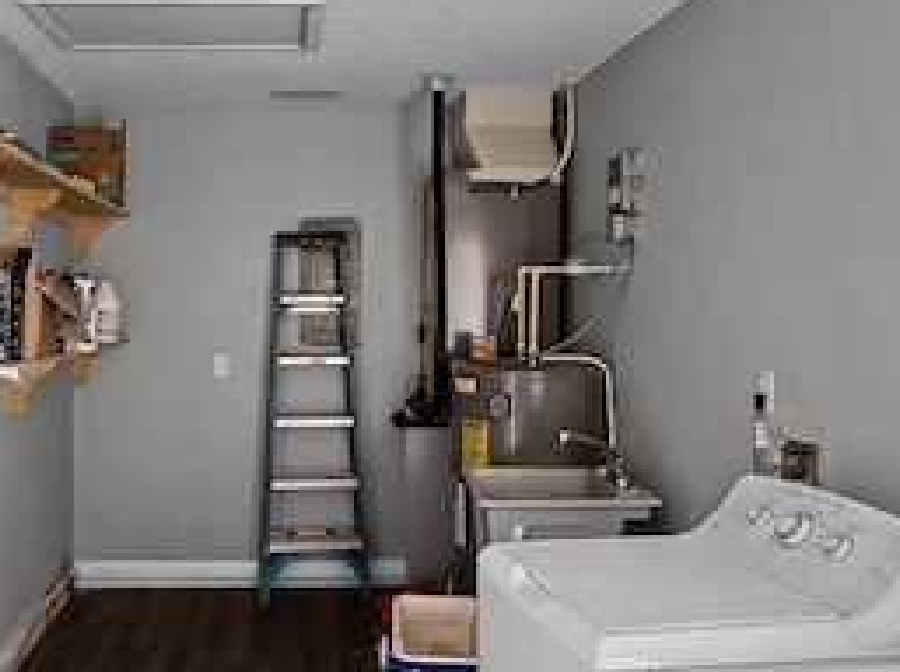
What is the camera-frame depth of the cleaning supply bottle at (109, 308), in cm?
388.1
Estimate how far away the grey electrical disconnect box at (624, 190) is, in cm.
335.4
